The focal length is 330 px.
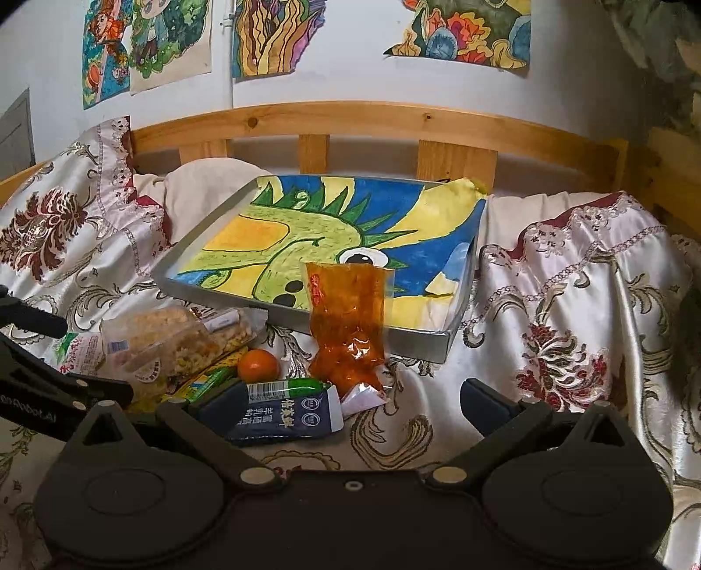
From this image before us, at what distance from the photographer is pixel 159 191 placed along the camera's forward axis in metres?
0.456

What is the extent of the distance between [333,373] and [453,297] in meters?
0.125

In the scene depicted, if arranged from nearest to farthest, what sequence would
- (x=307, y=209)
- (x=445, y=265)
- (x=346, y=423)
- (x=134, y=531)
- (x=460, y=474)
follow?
(x=134, y=531), (x=460, y=474), (x=346, y=423), (x=445, y=265), (x=307, y=209)

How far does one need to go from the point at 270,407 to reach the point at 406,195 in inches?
12.50

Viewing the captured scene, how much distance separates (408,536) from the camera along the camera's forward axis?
41 mm

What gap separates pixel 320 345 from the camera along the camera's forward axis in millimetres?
246

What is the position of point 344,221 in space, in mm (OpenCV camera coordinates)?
(-13, -105, 415)

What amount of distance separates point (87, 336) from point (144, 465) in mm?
330

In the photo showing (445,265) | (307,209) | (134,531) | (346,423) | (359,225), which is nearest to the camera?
(134,531)

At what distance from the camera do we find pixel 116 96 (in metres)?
0.526

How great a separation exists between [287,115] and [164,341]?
1.318 feet

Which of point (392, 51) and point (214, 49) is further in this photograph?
point (214, 49)

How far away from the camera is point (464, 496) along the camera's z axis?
0.049 metres

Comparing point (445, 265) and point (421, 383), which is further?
point (445, 265)

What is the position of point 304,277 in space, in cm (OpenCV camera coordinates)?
(-5.3, -2.7, 34.4)

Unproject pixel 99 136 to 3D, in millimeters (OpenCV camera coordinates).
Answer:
(-488, -319, 422)

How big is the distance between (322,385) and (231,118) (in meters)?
0.480

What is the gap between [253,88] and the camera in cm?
49.2

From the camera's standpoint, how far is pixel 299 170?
19.68 inches

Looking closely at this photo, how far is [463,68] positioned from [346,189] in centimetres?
28.4

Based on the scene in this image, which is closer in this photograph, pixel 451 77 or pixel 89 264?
pixel 89 264

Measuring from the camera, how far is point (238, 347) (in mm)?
258

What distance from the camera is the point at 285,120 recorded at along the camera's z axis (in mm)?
454
